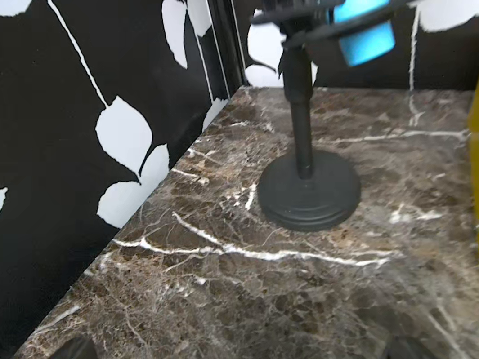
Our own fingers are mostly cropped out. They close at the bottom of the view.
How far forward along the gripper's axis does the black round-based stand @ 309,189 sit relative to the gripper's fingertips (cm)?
20.7 cm
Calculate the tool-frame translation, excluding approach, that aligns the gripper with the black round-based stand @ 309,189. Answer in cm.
right 7.0 cm / down 5.9 cm
